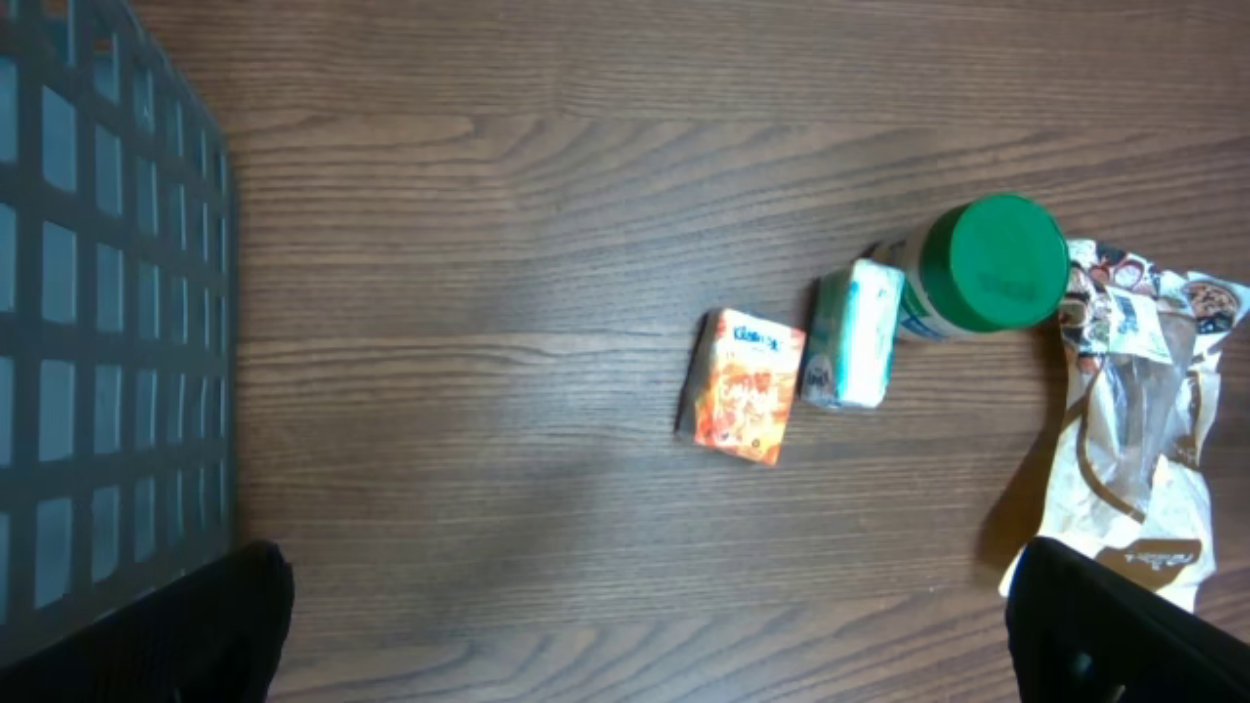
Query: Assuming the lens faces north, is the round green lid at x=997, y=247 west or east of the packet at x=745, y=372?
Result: East
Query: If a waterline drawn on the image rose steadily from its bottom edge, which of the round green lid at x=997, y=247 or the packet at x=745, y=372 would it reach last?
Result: The round green lid
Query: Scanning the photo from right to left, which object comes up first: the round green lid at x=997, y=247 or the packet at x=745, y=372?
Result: The round green lid
